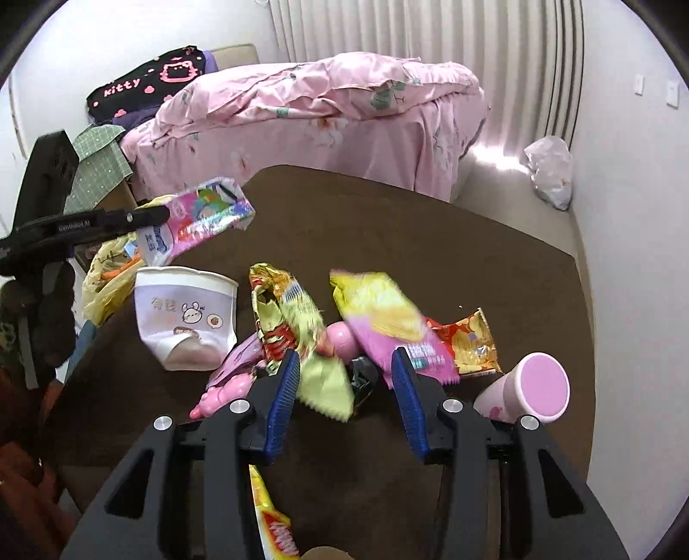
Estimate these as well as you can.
Input: Depth to the pink cup at (530, 387), please. Use centimetres. Reply in plain English.
Output: The distance between the lens and the pink cup at (530, 387) is 12.8 centimeters.
Input: How far off is the surface at (264, 154) from whoever took this picture in centimetres? Reply in plain English.
Output: The camera sees the surface at (264, 154) at a depth of 59.6 centimeters.
Input: Can you tell how far the orange-gold wrapper at (470, 340) is from the camera in centimetres? Reply in plain English.
Output: The depth of the orange-gold wrapper at (470, 340) is 19.4 centimeters.
